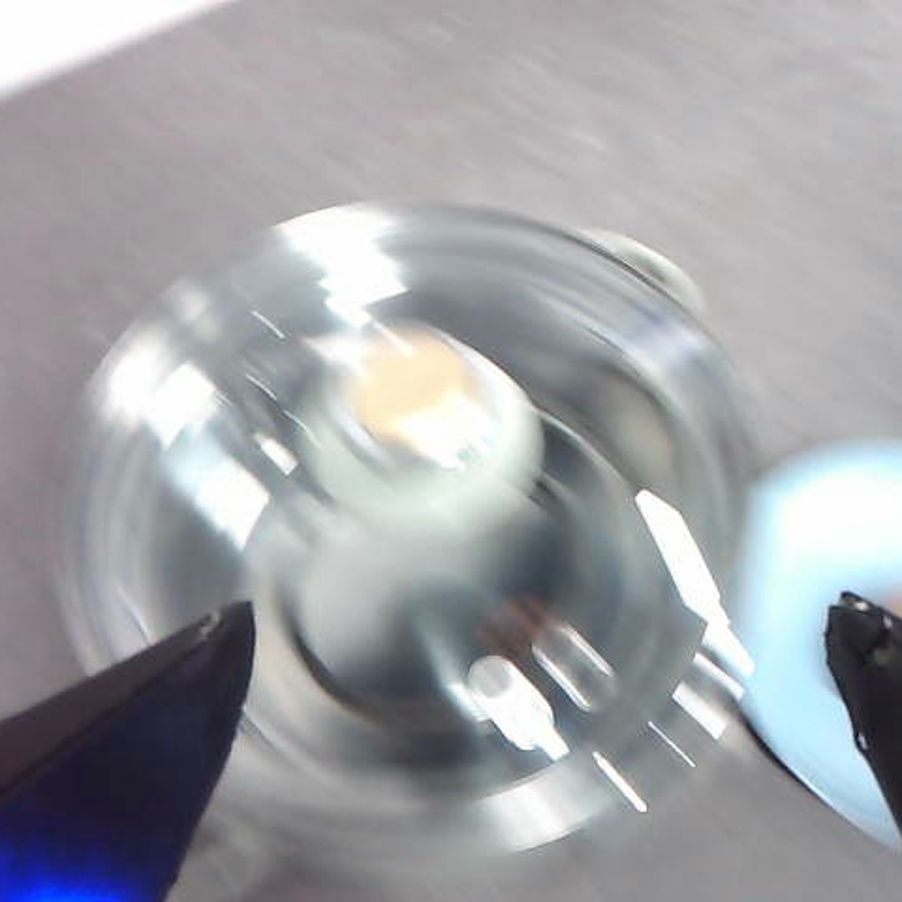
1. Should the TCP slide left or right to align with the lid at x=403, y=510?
Left.
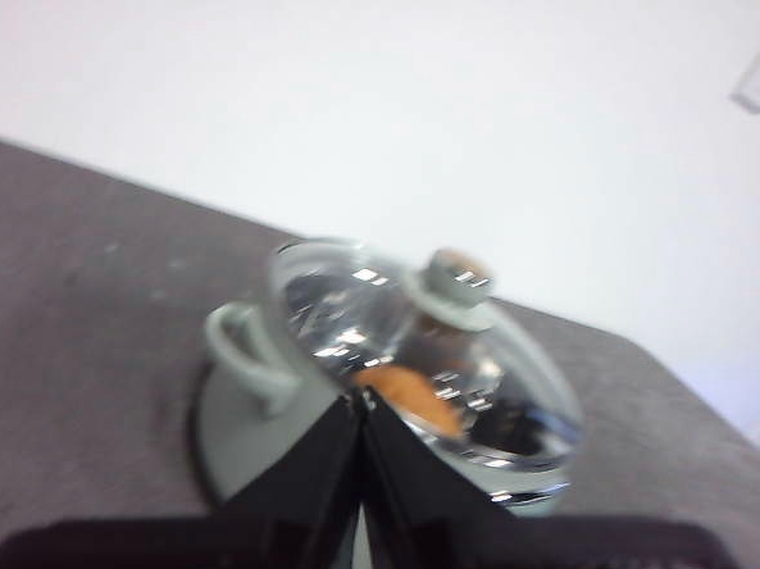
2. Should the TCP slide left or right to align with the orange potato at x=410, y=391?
Right.
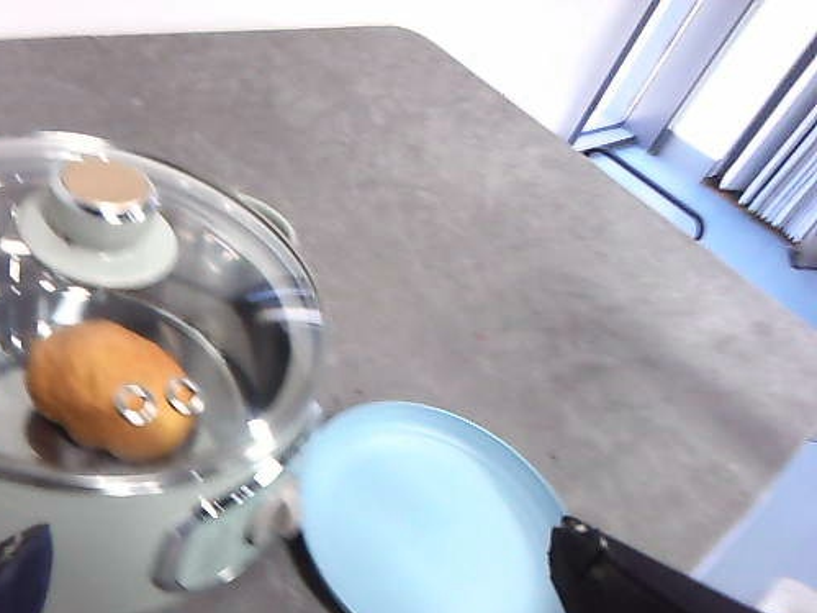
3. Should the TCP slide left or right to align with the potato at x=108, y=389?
Left.
